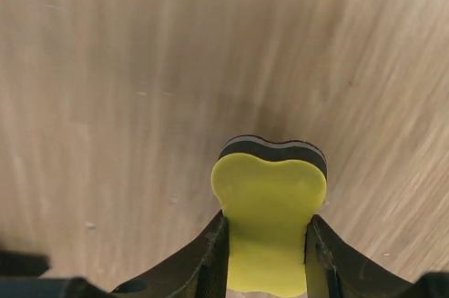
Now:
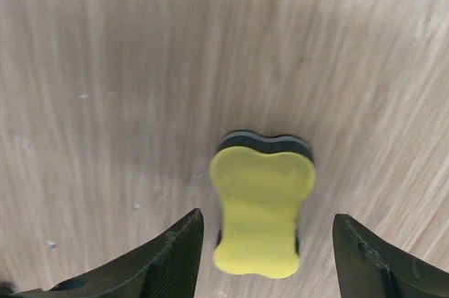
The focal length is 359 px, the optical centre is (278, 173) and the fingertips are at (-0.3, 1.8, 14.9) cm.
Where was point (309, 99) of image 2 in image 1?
[352, 120]
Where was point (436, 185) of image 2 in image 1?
out of view
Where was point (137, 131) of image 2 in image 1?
[185, 131]
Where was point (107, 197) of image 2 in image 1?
[148, 189]
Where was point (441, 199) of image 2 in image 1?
out of view
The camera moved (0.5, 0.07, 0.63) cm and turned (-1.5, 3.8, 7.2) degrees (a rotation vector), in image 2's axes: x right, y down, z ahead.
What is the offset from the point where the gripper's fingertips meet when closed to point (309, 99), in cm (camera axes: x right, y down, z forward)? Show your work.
Same point in image 1: (352, 120)
Lens distortion: small
Without the rotation = (352, 120) rotated by (1.5, -3.8, -7.2) degrees = (320, 104)
Shift in x = 320 - 309 = 11 px
Pixels from centre = 320 - 278 = 42 px
Depth = (focal length · move right - pixels from centre · move ahead) / shift = (359 · 0.5 - 42 · 0.63) / 11 = (179.5 - 26.46) / 11 = 153.04 / 11 = 13.9 cm
Right of the camera = (x - centre x) · depth / focal length = (309 - 278) · 13.9 / 359 = 1.2 cm
Down from the camera = (y - centre y) · depth / focal length = (99 - 173) · 13.9 / 359 = -2.9 cm
From the fingertips = (right, down, depth) - fingertips = (1.2, -2.9, 13.9) - (-0.3, 1.8, 14.9) = (1.5, -4.7, -1.0) cm
Between the fingers? no
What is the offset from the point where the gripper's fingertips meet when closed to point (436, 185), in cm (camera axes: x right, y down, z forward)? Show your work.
Same point in image 1: out of view, so can't triangulate
Estimated depth ≈ 15.8 cm
Right of the camera = (x - centre x) · depth / focal length = (436 - 278) · 15.8 / 359 = 7.0 cm
Down from the camera = (y - centre y) · depth / focal length = (185 - 173) · 15.8 / 359 = 0.5 cm
From the fingertips = (right, down, depth) - fingertips = (7.0, 0.5, 15.8) - (-0.3, 1.8, 14.9) = (7.3, -1.3, 0.9) cm
Between the fingers? no
